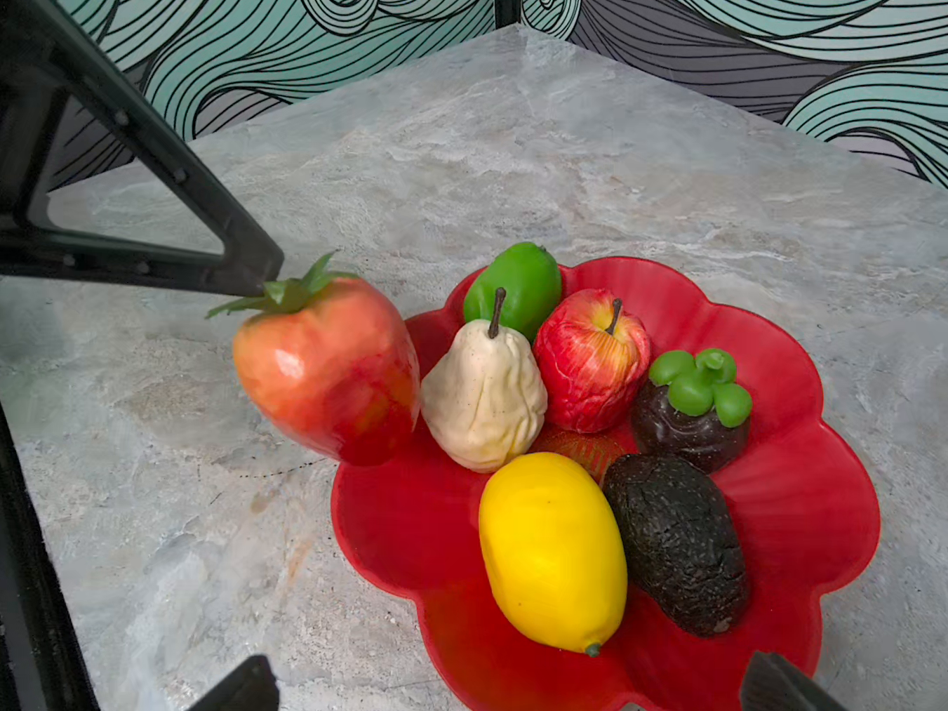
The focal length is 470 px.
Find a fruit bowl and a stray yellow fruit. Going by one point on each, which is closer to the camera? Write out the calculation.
Fruit bowl: at (796, 488), depth ≈ 23.7 cm
Stray yellow fruit: at (553, 552), depth ≈ 18.7 cm
Compare the depths: 18.7 < 23.7
Closer: stray yellow fruit
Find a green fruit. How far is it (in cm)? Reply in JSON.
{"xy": [524, 271], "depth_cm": 26.2}
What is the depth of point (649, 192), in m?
0.446
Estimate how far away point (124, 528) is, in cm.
26.3
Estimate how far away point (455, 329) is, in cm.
28.9
